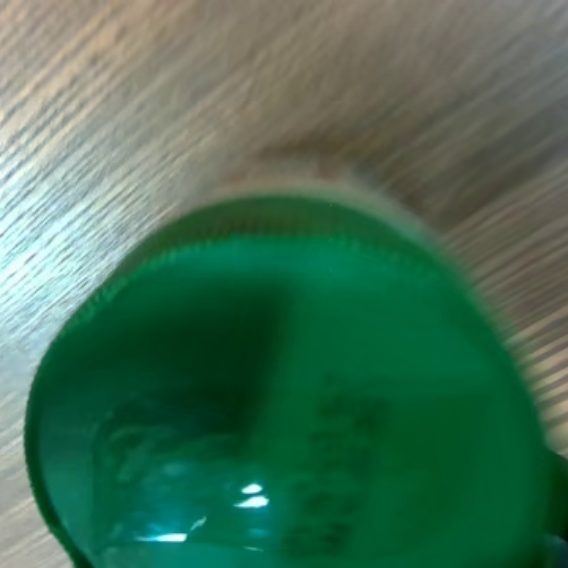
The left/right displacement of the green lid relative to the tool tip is 0.9 cm right.
